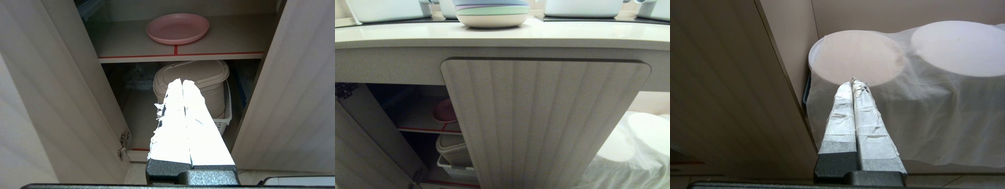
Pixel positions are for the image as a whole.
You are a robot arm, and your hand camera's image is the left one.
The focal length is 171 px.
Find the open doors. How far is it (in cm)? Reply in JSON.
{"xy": [293, 92], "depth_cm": 36.8}
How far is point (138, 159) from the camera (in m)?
0.71
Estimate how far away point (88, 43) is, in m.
0.43
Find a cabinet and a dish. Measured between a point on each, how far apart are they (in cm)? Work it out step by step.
Cabinet: at (52, 79), depth ≈ 31.8 cm
Dish: at (178, 28), depth ≈ 56.1 cm
Offset across the image ≈ 31.4 cm
Depth offset = 56.1 − 31.8 = 24.3 cm
Distance = √(offset across the image² + depth offset²) = √(31.4² + 24.3²) = 39.7 cm
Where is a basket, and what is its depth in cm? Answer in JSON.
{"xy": [222, 123], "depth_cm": 57.6}
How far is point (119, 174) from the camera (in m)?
0.63
